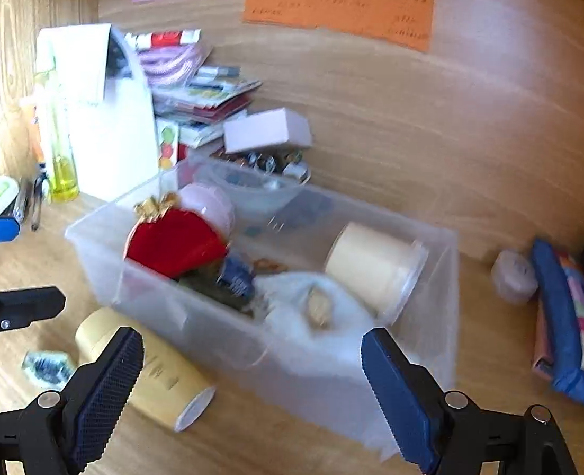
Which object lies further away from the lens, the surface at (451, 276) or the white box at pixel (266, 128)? the white box at pixel (266, 128)
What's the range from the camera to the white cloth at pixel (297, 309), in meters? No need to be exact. 0.21 meters
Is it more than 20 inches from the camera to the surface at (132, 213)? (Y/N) N
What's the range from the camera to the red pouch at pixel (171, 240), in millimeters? 229 millimeters
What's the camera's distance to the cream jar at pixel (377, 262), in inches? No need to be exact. 9 inches
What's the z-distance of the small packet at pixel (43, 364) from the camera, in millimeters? 155 millimeters
